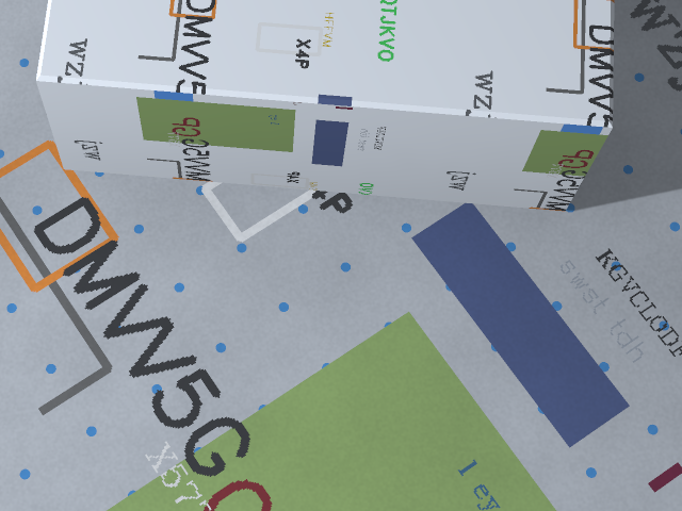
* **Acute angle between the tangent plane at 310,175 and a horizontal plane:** 90°
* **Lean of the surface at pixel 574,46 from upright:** 90°
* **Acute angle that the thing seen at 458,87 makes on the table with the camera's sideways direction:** 4°
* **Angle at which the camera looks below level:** 71°
